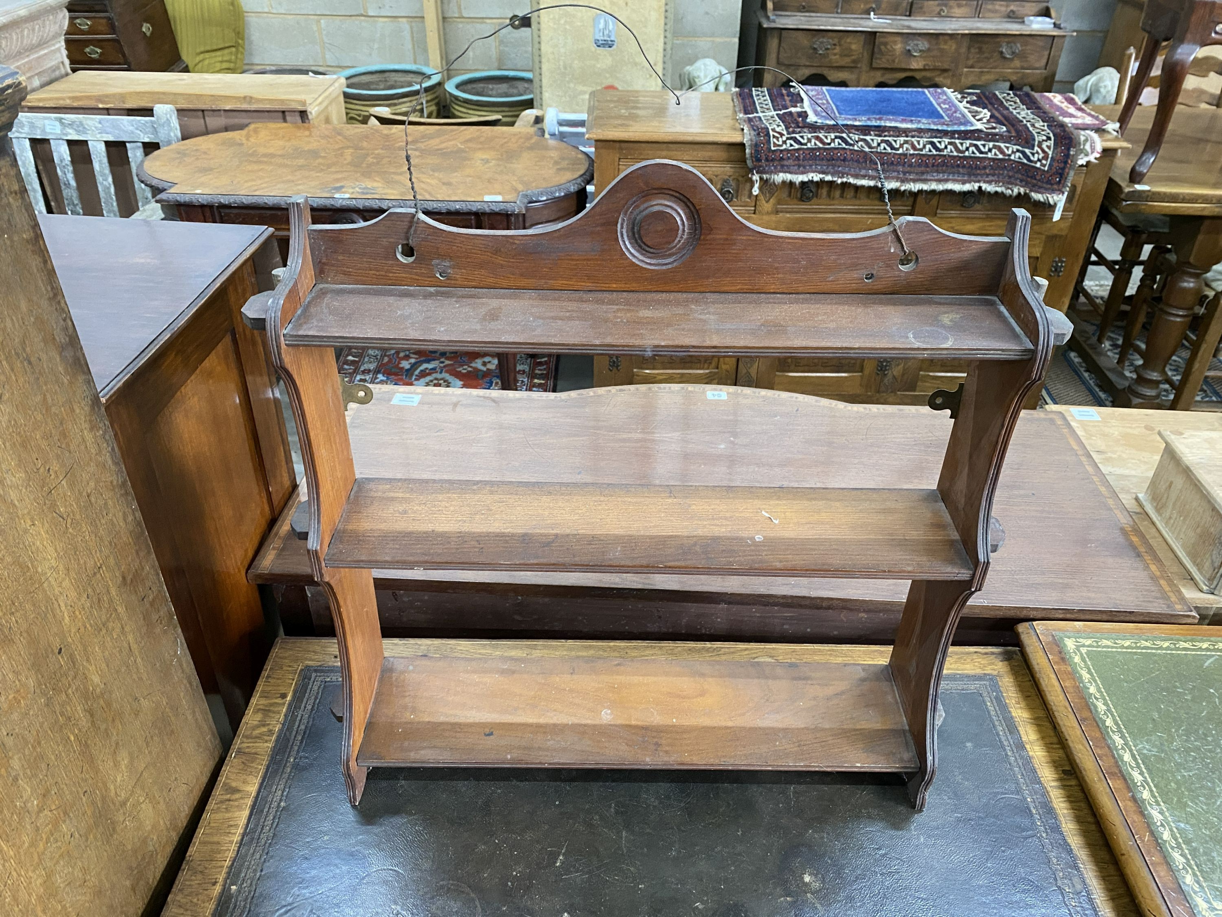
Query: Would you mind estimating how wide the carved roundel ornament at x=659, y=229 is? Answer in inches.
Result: About 3 in.
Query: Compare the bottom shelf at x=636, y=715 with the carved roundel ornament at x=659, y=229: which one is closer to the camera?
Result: The carved roundel ornament is closer to the camera.
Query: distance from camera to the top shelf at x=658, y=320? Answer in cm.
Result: About 107 cm.
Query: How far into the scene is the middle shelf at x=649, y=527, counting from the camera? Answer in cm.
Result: About 120 cm.
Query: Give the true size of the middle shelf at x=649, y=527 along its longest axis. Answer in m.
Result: It comes to about 0.60 m.
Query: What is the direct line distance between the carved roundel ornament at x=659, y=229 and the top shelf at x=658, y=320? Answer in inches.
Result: ~3 in
